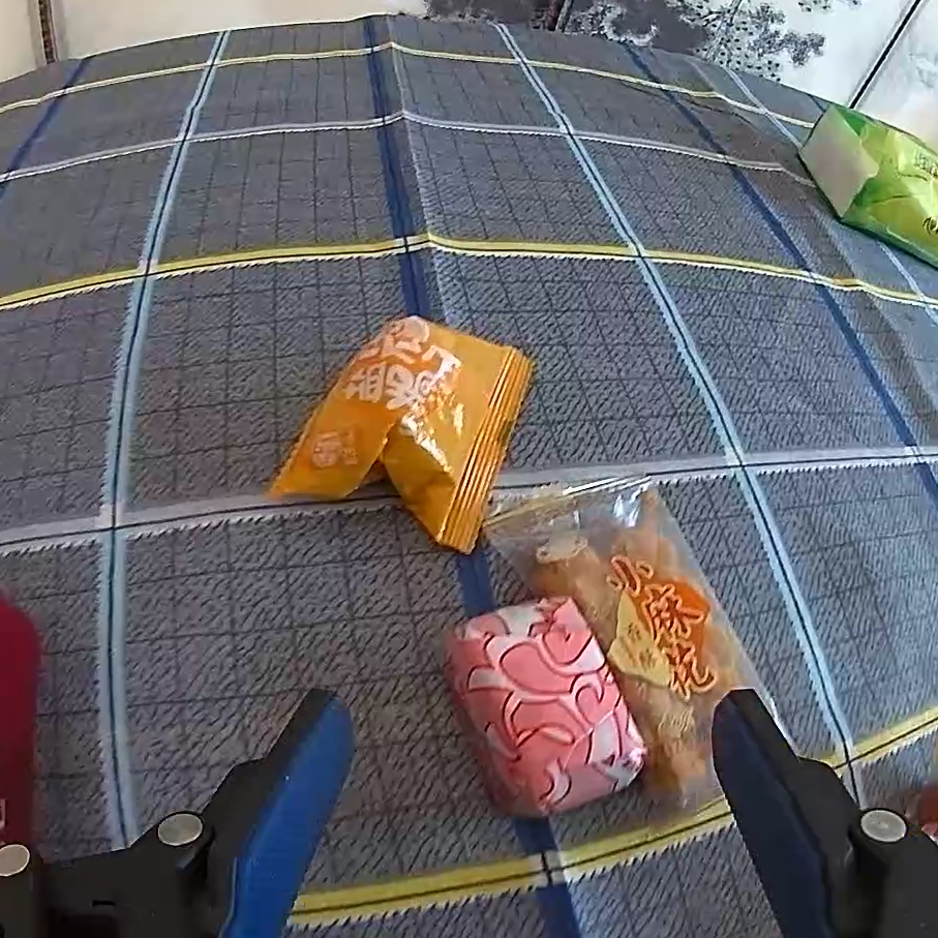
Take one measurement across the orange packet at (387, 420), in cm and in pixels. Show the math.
True span ~ 5.6 cm
Endpoints: (320, 398), (504, 460)
Span in the image = sqrt((504 - 320)**2 + (460 - 398)**2) = 194 px
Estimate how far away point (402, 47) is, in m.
0.319
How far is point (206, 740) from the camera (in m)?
0.140
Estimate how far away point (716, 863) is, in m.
0.157
